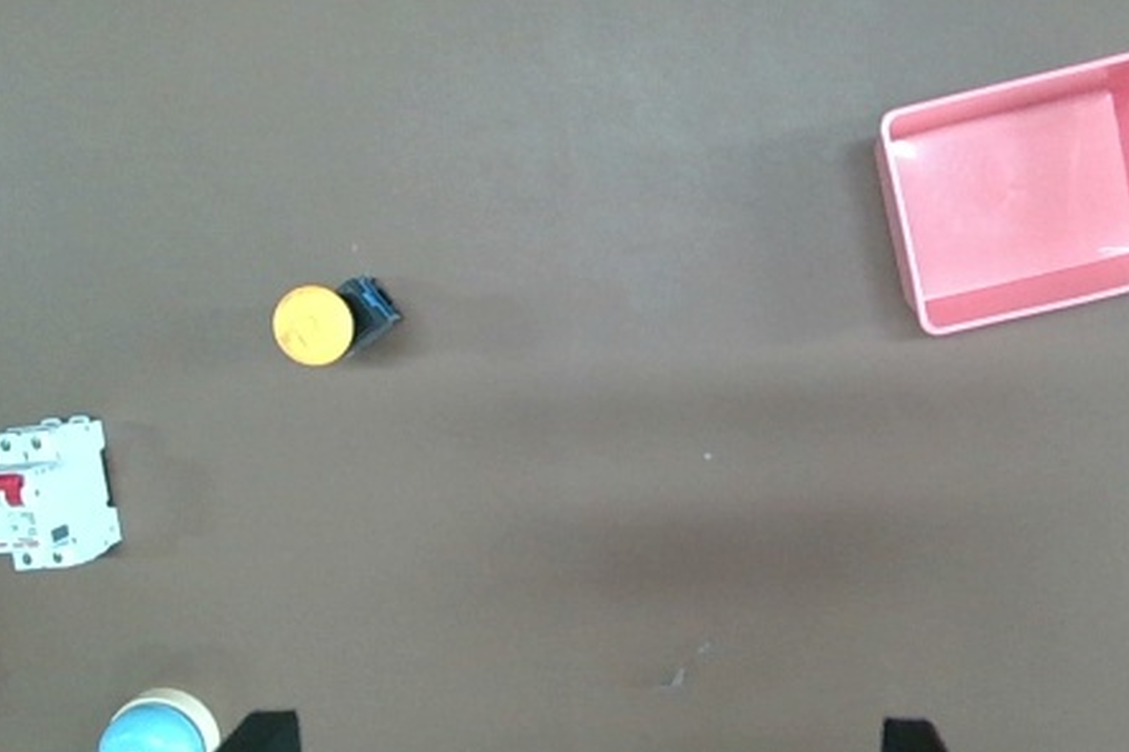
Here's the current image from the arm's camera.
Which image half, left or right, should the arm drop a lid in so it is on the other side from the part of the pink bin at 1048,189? left
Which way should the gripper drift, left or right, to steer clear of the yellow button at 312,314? right
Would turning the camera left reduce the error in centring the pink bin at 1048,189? no
